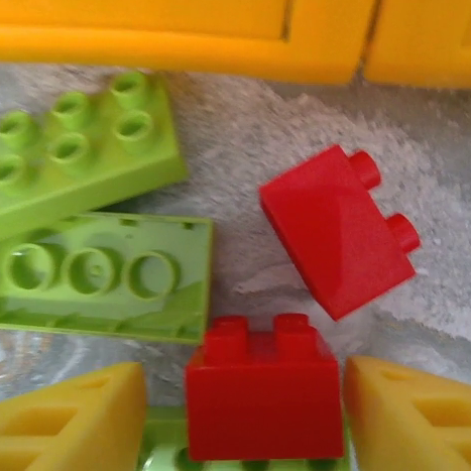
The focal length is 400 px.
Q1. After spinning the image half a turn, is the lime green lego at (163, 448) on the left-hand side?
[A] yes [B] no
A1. B

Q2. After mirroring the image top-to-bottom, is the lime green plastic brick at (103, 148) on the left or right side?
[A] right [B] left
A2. B

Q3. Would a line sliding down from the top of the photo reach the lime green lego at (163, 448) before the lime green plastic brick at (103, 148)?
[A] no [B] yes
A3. A

